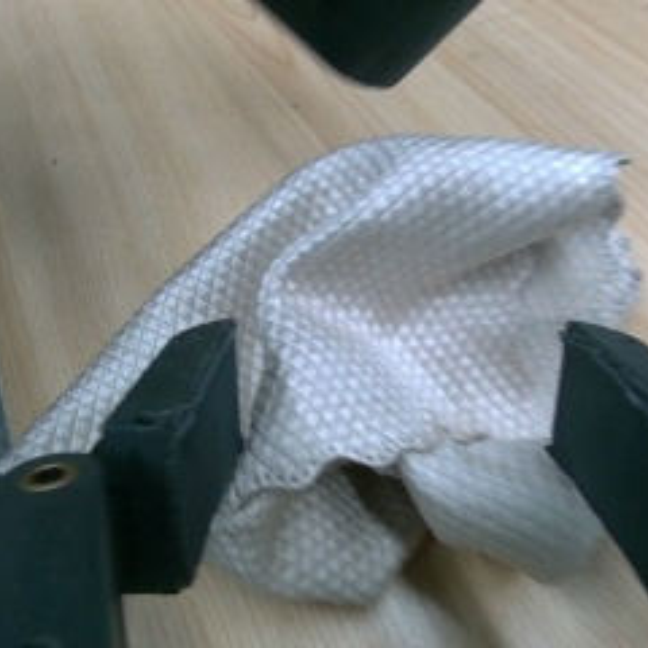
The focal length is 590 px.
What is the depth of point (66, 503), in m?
0.061
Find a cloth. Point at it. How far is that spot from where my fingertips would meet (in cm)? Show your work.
Where the fingertips would meet: pixel (393, 368), depth ~ 11.2 cm
Cloth: pixel (411, 271), depth ~ 10.5 cm
Forward = object depth - fingertip depth = 10.5 - 11.2 = -0.7 cm
Right of the fingertips ~ 0.3 cm
Down from the fingertips ~ -1.8 cm
Distance = sqrt(forward**2 + right**2 + down**2) = sqrt((-0.7)**2 + 0.3**2 + (-1.8)**2) = 2.0 cm
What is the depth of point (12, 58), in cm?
23.7
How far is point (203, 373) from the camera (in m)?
0.081
